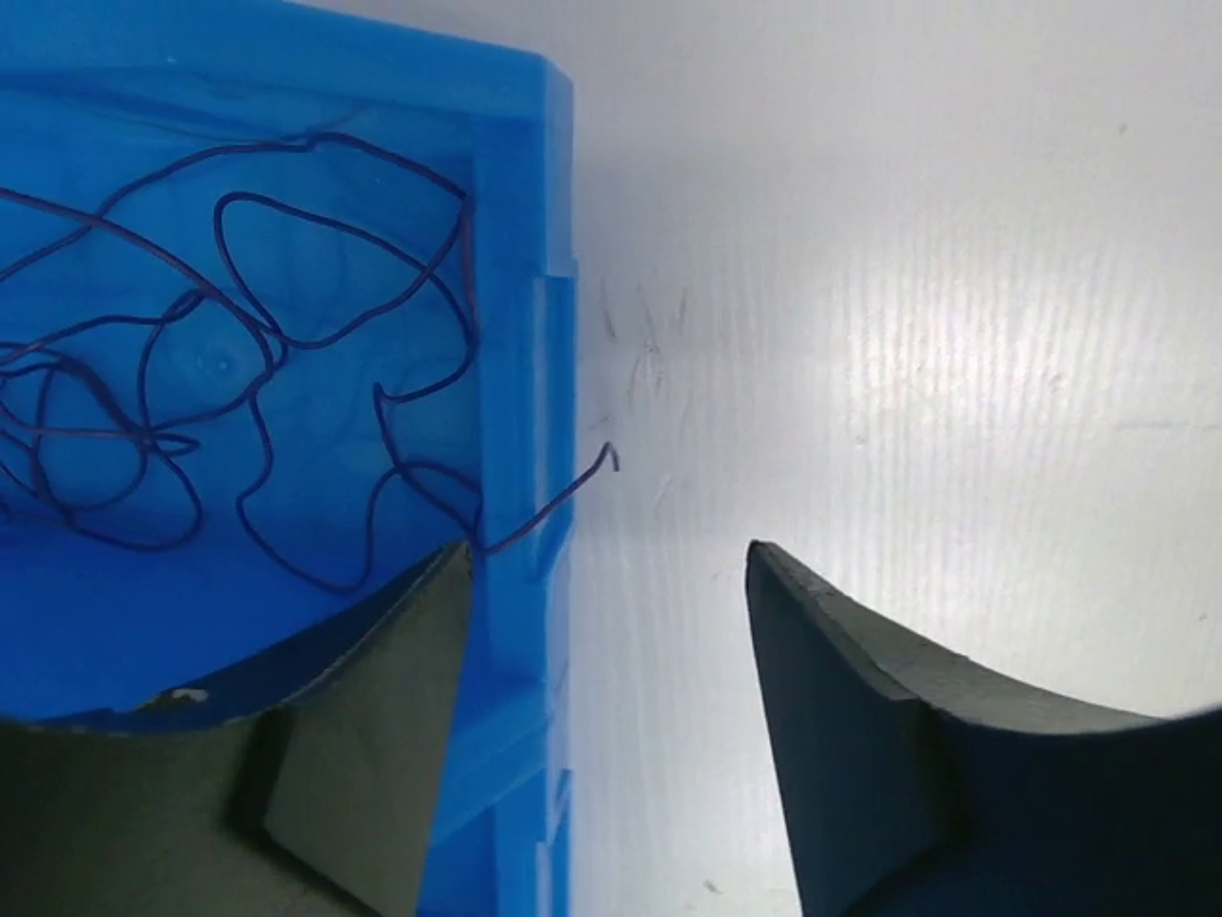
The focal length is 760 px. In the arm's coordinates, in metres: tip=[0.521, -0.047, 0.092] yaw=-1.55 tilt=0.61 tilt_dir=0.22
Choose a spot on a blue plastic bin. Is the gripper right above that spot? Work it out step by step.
Blue plastic bin: at (396, 90)
Spot straight below the gripper: (633, 449)
Gap right in the picture: about -0.039 m
Gap up in the picture: about 0.086 m
Picture right, in the arm's axes = (cos(yaw), sin(yaw)) = (cos(-1.55), sin(-1.55)) = (0.021, -1.000)
Picture up, in the arm's axes = (-sin(yaw), cos(yaw)) = (1.000, 0.021)
Move = gap right * picture right + gap up * picture up = -0.039 * (0.021, -1.000) + 0.086 * (1.000, 0.021) = (0.085, 0.041) m
Target = tip + move = (0.521, -0.047) + (0.085, 0.041) = (0.606, -0.006) m
Distance to move = sqrt(0.085^2 + 0.041^2) = 0.094 m
Lined up (within 0.02 m)? 0.094 >= 0.02, so no
